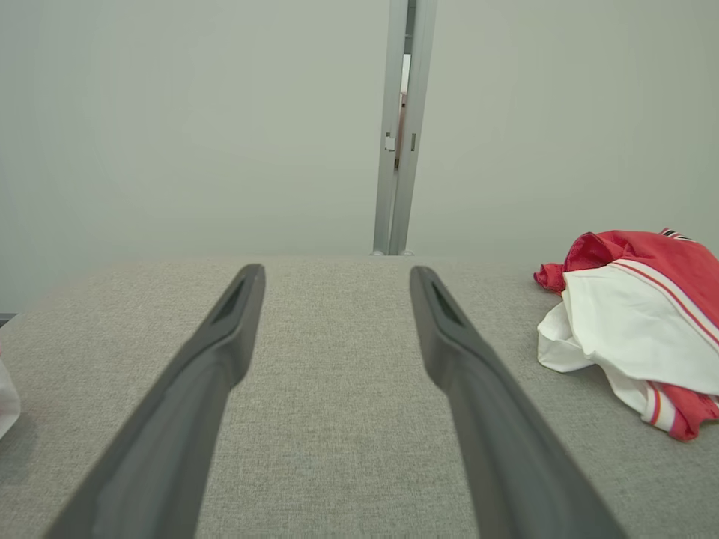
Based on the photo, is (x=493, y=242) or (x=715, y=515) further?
(x=493, y=242)

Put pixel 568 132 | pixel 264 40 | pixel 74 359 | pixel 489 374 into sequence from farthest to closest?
pixel 568 132
pixel 264 40
pixel 74 359
pixel 489 374

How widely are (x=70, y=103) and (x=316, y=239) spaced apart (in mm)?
541

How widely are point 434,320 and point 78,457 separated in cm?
26.2

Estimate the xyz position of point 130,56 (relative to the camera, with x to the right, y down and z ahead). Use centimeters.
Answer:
(-40.6, -38.1, 59.4)

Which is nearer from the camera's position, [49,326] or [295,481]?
[295,481]

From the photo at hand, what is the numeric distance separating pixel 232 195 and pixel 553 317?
61.4cm

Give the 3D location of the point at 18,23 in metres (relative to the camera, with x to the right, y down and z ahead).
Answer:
(-0.592, -0.431, 0.542)

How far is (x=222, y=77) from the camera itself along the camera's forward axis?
633mm

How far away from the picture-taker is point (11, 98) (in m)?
0.59

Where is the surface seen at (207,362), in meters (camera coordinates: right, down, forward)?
(-0.030, 0.018, 0.069)

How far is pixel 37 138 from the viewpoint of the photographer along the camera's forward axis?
0.63 m

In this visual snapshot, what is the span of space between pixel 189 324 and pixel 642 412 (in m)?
0.38

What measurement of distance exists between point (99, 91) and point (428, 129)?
2.057 feet

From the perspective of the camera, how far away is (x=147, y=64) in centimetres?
60.5

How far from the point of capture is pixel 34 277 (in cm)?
76.1

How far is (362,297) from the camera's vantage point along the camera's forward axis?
0.40 metres

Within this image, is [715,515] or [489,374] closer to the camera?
[489,374]

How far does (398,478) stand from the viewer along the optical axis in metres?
0.23

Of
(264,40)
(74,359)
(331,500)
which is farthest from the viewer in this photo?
(264,40)

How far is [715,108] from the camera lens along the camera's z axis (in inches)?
30.41

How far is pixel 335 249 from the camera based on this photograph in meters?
0.82

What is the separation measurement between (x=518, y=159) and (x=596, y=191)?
0.20 meters
